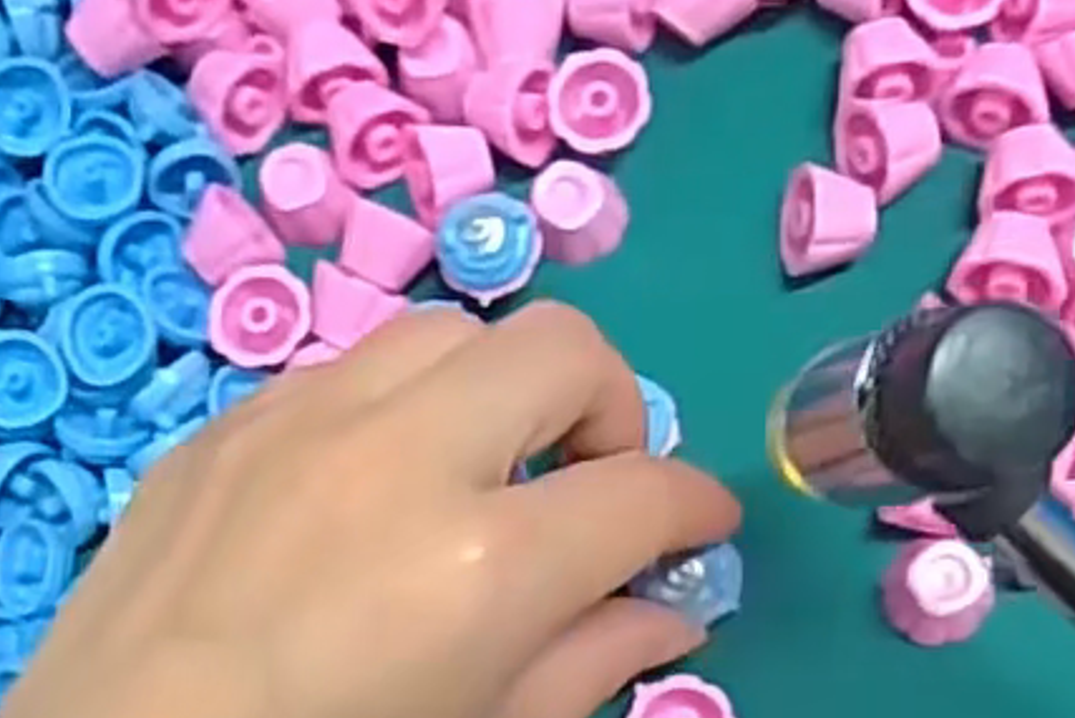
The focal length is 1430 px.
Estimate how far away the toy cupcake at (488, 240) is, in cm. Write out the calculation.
Endpoints: (489, 191), (489, 301)
Actual size ~ 2.2 cm
Apparent size = 301 - 191 = 110 px
Depth = focal length * actual size / apparent size = 1430 * 2.2 / 110 = 28.6 cm
